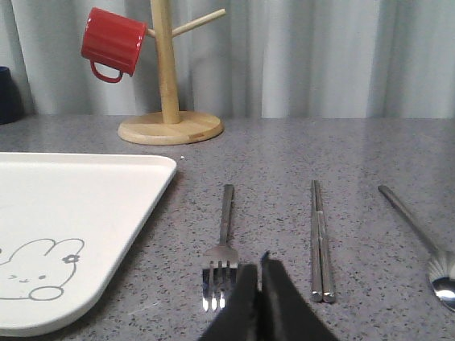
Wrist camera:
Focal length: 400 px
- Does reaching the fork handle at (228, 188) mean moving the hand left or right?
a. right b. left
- b
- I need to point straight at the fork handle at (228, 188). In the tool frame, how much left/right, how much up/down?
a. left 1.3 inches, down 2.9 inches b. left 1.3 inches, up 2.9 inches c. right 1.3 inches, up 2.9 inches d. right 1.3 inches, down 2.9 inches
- a
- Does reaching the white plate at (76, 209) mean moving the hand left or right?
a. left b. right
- a
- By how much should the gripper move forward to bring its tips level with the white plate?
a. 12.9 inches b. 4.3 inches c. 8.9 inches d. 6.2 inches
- c
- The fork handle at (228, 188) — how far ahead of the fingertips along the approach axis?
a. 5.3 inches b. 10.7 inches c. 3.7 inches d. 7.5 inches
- b
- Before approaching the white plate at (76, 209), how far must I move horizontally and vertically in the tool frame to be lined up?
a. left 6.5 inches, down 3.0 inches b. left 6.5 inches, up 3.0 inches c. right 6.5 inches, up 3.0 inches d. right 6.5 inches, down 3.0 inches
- a
